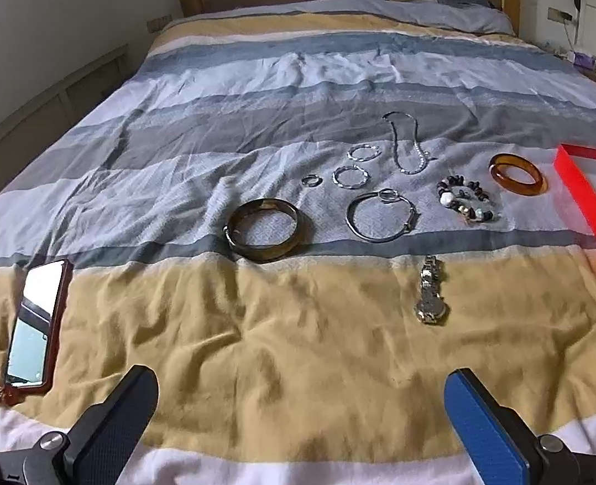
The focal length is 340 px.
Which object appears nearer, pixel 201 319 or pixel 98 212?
pixel 201 319

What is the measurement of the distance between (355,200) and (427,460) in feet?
0.835

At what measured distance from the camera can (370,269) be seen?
0.277 meters

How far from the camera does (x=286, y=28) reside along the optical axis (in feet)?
3.906

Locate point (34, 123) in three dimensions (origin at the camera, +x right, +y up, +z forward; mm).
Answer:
(-1161, 555, 1104)

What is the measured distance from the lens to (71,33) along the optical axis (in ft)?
3.950

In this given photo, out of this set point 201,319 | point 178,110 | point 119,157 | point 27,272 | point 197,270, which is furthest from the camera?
point 178,110

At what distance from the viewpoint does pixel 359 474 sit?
0.161 meters

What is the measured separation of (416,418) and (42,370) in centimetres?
33.3

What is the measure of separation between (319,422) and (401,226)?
196 millimetres

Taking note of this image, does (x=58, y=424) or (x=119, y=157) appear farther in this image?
(x=119, y=157)

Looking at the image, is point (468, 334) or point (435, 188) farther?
point (435, 188)

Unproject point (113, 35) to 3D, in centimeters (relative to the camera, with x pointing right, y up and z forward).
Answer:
(-109.5, 126.1, 154.1)

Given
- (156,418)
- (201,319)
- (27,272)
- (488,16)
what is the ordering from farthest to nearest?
(488,16) > (27,272) > (201,319) > (156,418)

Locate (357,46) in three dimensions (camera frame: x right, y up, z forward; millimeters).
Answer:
(177, 598, 903)

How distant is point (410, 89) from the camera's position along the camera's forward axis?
0.586m

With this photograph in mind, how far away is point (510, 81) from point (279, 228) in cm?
72.0

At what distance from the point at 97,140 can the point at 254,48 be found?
667 millimetres

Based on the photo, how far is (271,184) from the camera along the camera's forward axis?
0.378 meters

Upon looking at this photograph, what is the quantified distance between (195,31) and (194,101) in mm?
863

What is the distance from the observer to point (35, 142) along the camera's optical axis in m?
1.124

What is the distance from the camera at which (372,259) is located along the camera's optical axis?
0.286m

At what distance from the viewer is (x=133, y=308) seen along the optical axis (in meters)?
0.275
